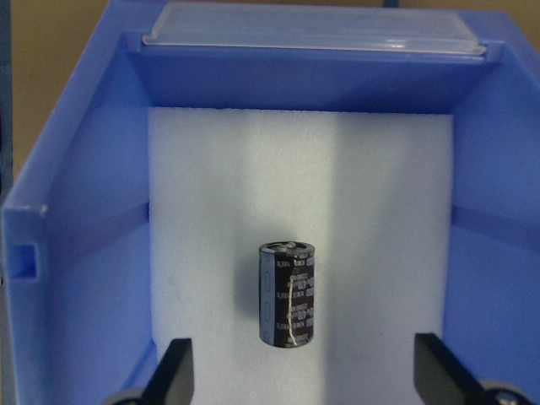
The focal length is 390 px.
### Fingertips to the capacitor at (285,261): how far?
Approximately 1.9 in.

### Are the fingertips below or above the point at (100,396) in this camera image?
Above.

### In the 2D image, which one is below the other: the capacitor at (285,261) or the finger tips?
The finger tips.

